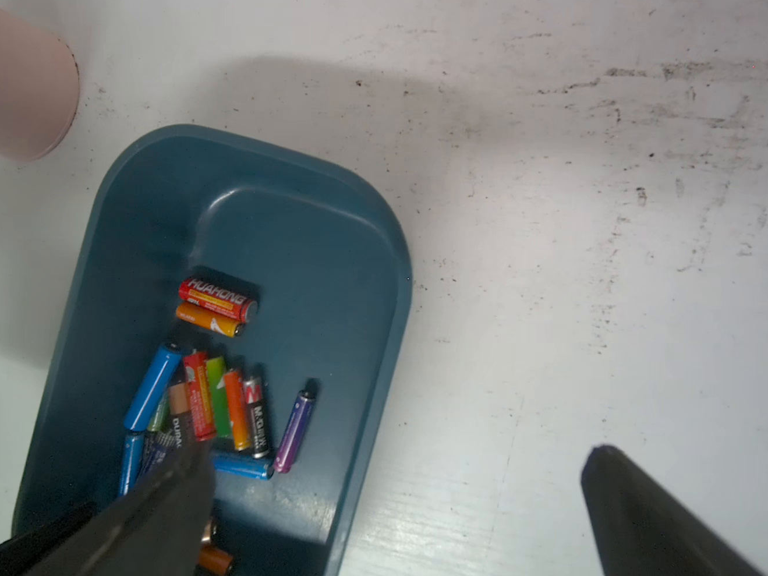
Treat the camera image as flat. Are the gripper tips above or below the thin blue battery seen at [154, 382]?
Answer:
Below.
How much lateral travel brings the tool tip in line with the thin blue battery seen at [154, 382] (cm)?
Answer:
13.9 centimetres to the left.
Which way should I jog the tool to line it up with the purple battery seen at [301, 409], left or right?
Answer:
Left.
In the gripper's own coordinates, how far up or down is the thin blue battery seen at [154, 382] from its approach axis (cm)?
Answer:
8.5 centimetres down.
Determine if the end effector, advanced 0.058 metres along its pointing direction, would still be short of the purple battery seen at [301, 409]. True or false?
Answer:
True.
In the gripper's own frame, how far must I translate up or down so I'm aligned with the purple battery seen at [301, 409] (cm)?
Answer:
9.3 centimetres down.
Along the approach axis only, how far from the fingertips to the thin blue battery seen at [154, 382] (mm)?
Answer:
About 111 millimetres.
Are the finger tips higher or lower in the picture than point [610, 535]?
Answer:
Higher.
